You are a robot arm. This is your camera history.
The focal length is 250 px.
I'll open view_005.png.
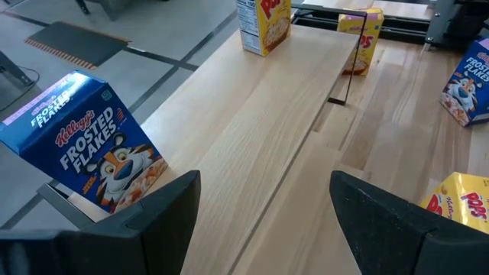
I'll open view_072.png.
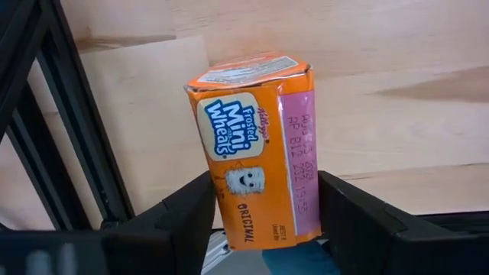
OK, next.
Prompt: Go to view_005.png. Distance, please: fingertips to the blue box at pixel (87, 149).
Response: About 6.0 inches.

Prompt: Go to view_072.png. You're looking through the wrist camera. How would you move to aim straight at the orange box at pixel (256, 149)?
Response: 0.3 inches left / 0.9 inches up.

